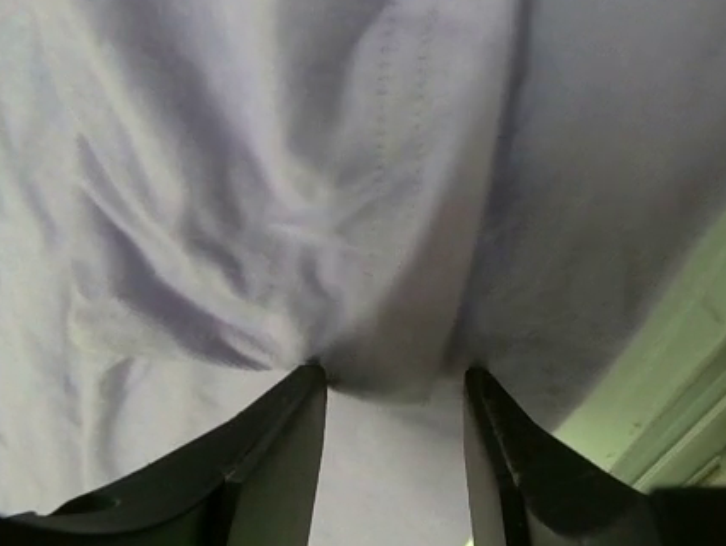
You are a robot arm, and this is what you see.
Query: What is the true 3D distance from pixel 137,441 to pixel 198,118? Measure in mm.
Result: about 117 millimetres
Query: What is the true 3D distance from pixel 292,331 to pixel 293,350? Measure in mm.
Result: about 5 millimetres
Query: What is the true 3D distance from pixel 62,249 to pixel 575,224? Measure in mm.
Result: about 118 millimetres
Query: Can you tell me whether pixel 198,118 or pixel 293,350 is closer to the camera?
Result: pixel 198,118
